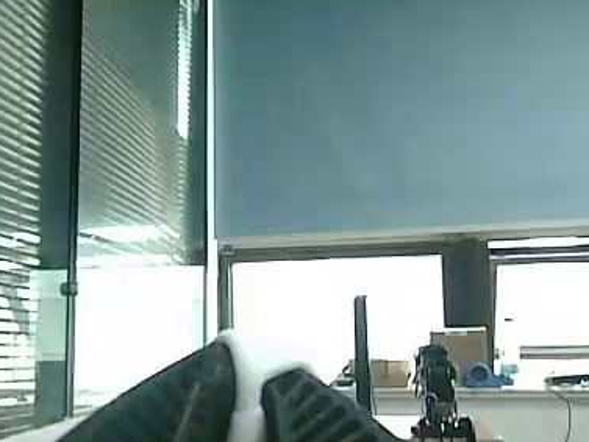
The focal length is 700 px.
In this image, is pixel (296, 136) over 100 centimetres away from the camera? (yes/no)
yes
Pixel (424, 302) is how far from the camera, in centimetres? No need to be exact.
254 centimetres
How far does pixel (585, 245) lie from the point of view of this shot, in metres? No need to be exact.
2.44 metres
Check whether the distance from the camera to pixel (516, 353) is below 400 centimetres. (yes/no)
yes
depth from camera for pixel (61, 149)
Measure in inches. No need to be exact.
64 inches
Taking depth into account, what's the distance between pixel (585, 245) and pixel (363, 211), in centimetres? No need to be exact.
79 centimetres
